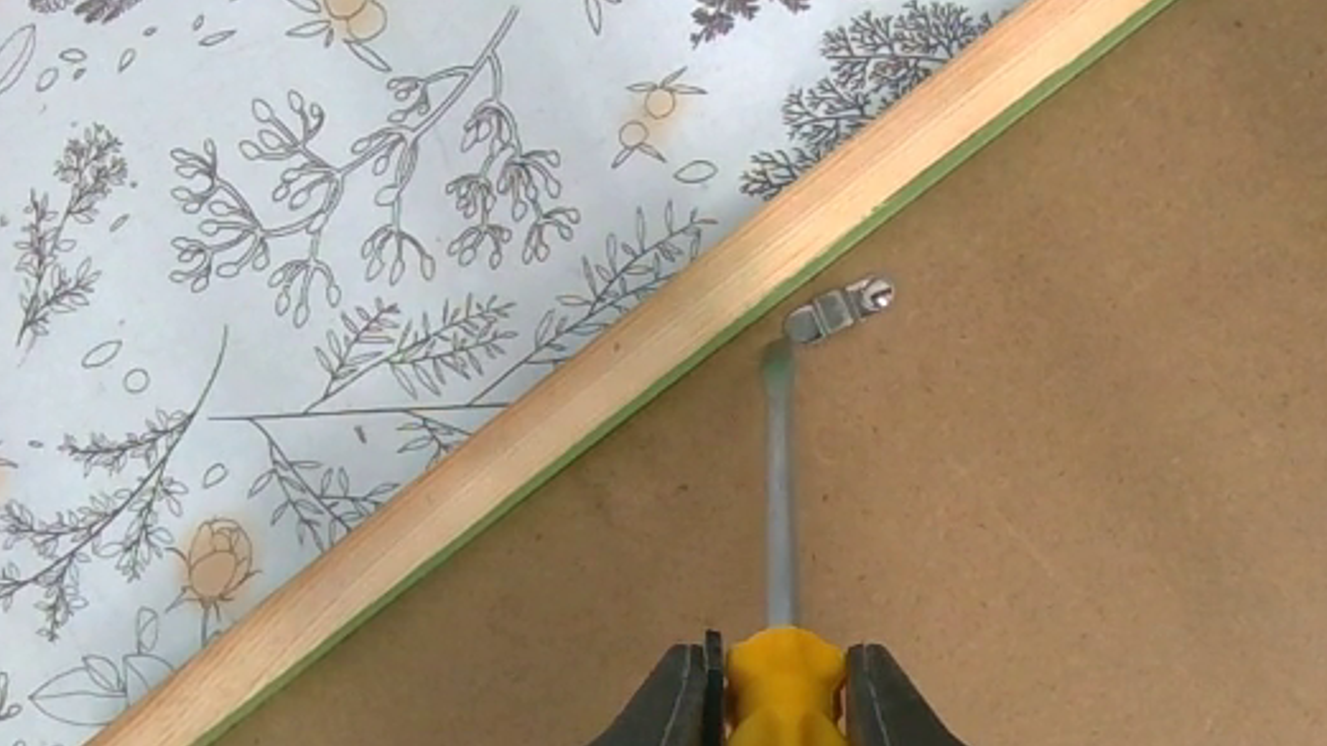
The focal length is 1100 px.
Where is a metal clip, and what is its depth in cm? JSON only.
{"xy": [857, 301], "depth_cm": 22.2}
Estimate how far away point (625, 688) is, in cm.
23.0
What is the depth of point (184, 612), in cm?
25.6
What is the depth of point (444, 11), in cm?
24.7
